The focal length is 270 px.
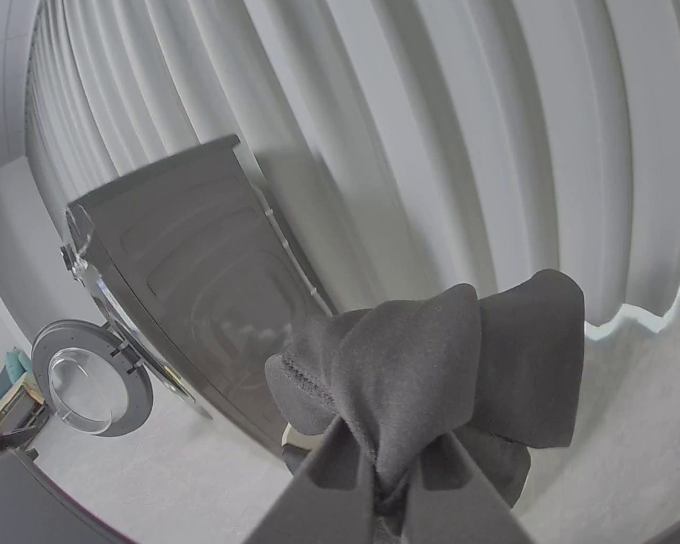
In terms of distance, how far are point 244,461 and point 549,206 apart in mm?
1199

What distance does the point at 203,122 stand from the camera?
0.755 metres

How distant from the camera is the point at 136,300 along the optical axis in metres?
0.420

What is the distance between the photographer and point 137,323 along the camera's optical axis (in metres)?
0.418

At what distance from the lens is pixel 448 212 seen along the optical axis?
1.954 feet

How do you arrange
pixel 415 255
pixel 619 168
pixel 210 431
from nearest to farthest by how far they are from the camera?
pixel 619 168, pixel 415 255, pixel 210 431

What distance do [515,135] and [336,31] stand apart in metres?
0.498

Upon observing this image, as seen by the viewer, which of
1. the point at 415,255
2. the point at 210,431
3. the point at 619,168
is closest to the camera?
the point at 619,168

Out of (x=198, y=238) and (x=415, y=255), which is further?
(x=415, y=255)

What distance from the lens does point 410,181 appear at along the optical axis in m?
0.645

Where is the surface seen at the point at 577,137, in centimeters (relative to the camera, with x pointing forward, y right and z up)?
(38.7, 49.0, 27.5)

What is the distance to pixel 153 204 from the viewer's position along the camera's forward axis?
452 millimetres

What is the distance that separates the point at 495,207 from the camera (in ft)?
1.891

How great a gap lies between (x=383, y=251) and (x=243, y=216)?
0.387 meters

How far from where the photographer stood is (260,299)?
2.081ft

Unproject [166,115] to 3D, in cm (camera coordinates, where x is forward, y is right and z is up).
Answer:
(82.2, -66.0, 54.8)

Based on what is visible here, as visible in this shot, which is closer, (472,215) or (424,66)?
(424,66)

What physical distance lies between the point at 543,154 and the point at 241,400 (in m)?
0.853

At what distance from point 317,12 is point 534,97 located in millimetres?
549

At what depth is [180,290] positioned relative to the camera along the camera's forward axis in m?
0.487

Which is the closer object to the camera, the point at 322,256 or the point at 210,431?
the point at 322,256

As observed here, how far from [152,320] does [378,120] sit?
656 millimetres

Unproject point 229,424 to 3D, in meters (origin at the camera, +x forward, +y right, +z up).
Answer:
(0.548, -0.247, -0.333)
